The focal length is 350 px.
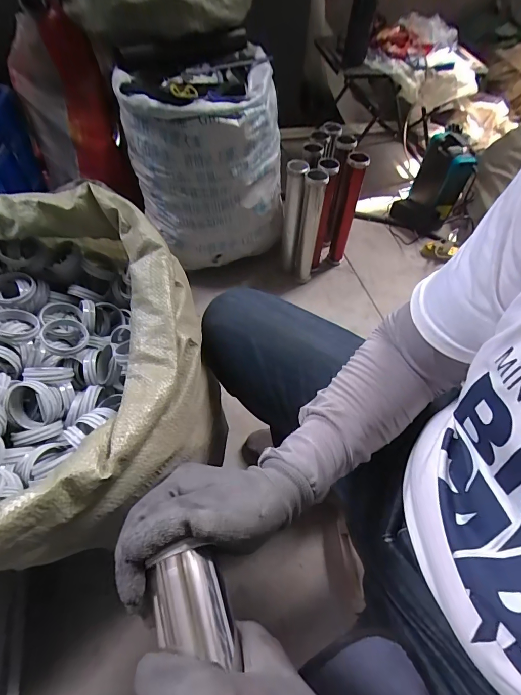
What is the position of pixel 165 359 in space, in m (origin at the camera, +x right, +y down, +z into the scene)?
(-0.112, 0.014, 0.416)

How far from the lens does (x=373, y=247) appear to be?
1.22 metres

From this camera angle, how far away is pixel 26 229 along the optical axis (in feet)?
1.62

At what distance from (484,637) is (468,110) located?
2.07 meters

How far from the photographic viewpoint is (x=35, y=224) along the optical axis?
488 millimetres

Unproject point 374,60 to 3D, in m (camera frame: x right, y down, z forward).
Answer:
(0.392, -0.991, 1.219)

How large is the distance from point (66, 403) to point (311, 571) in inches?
22.89

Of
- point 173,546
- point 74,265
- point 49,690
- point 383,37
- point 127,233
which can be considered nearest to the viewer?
point 173,546

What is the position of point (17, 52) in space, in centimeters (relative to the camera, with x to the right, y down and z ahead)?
(-66.4, -80.5, 96.5)

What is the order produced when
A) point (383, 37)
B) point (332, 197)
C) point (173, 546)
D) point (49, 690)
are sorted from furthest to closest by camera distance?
point (383, 37)
point (332, 197)
point (49, 690)
point (173, 546)

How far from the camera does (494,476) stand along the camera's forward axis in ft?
0.88

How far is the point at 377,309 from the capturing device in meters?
1.11

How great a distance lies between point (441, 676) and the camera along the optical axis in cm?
29.6

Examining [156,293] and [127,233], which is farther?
[127,233]

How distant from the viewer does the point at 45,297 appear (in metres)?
0.54

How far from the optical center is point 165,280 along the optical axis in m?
0.45

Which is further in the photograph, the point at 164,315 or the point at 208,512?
the point at 164,315

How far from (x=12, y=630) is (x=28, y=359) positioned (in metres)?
0.46

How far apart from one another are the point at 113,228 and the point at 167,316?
0.18 metres

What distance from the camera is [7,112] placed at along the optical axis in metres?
1.00

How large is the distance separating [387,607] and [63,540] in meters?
0.33

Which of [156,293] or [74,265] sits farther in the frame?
[74,265]

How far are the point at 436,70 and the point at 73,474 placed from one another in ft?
5.05
